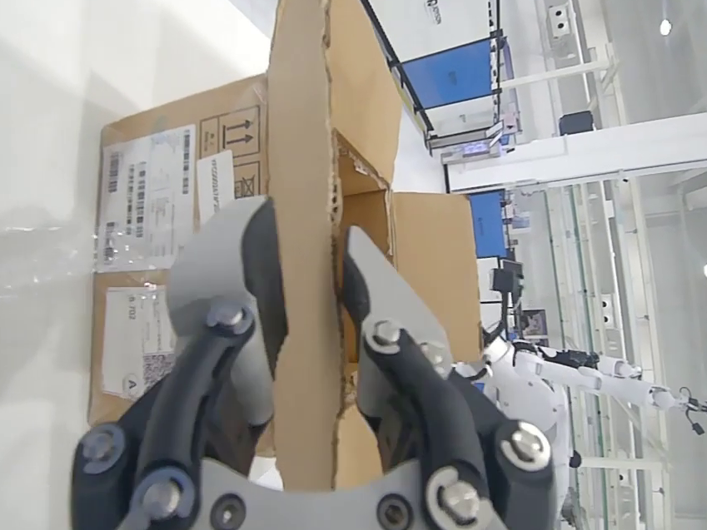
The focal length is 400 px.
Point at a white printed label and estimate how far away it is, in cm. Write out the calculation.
Location: (146, 183)
Opposite edges: (144, 269), (147, 137)
Size in pixels = √((147 − 144)² + (269 − 137)²) = 132 px
Physical size ≈ 9.5 cm
Depth = focal length × physical size / size in pixels = 400 × 9.5 / 132 = 28.8 cm
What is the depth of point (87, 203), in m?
0.30
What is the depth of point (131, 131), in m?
0.29
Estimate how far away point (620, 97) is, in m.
4.86
